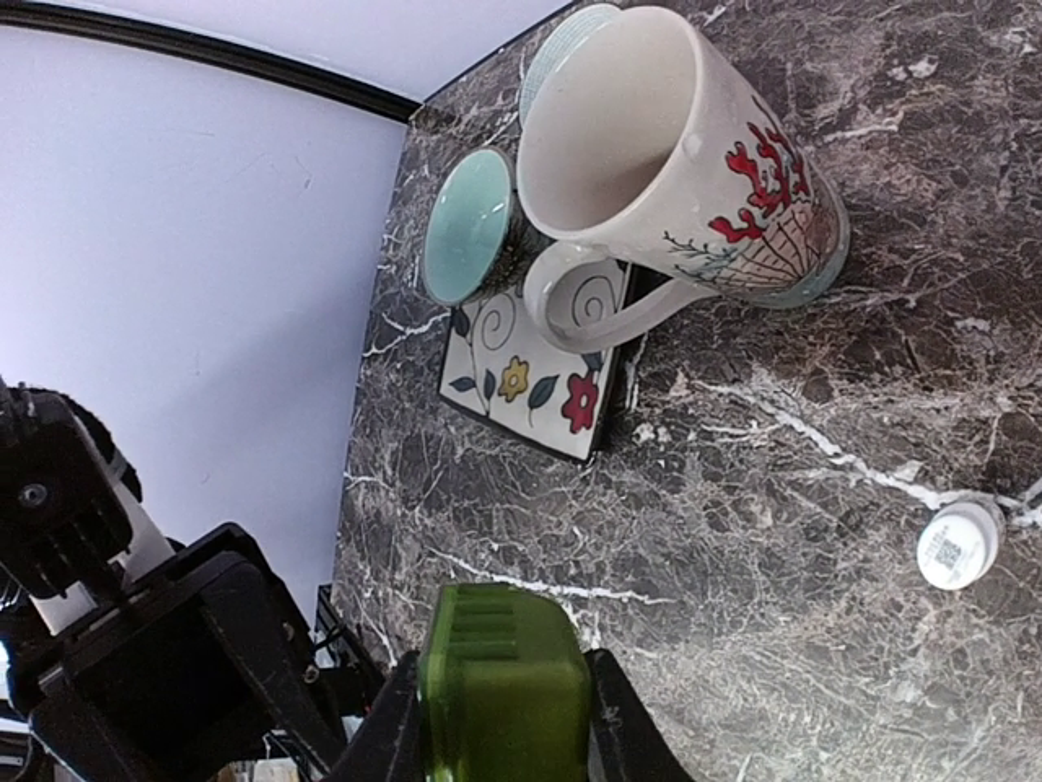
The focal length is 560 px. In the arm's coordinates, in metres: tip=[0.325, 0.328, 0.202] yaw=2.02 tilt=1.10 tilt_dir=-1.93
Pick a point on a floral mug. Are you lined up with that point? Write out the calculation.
Floral mug: pixel (678, 204)
Going straight down, the gripper lands at: (860, 574)
Offset right in the image: about 0.001 m
Offset up in the image: about 0.123 m
Image right, in the arm's axes = (cos(yaw), sin(yaw)) = (cos(2.02), sin(2.02)) = (-0.434, 0.901)
Image up, in the arm's axes = (-sin(yaw), cos(yaw)) = (-0.901, -0.434)
Move = offset right * image right + offset up * image up = 0.001 * (-0.434, 0.901) + 0.123 * (-0.901, -0.434) = (-0.111, -0.052) m
Target = tip + move = (0.325, 0.328) + (-0.111, -0.052) = (0.214, 0.276) m
Distance to move = sqrt((-0.111)^2 + (-0.052)^2) = 0.123 m
Lined up (within 0.02 m)? 0.123 >= 0.02, so no
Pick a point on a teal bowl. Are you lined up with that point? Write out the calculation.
Teal bowl: pixel (479, 232)
Going straight down, the gripper lands at: (860, 574)
Offset right in the image: about -0.234 m
Offset up in the image: about 0.254 m
Image right, in the arm's axes = (cos(yaw), sin(yaw)) = (cos(2.02), sin(2.02)) = (-0.434, 0.901)
Image up, in the arm's axes = (-sin(yaw), cos(yaw)) = (-0.901, -0.434)
Move = offset right * image right + offset up * image up = -0.234 * (-0.434, 0.901) + 0.254 * (-0.901, -0.434) = (-0.127, -0.321) m
Target = tip + move = (0.325, 0.328) + (-0.127, -0.321) = (0.198, 0.007) m
Distance to move = sqrt((-0.127)^2 + (-0.321)^2) = 0.345 m
Lined up (within 0.02 m)? 0.345 >= 0.02, so no
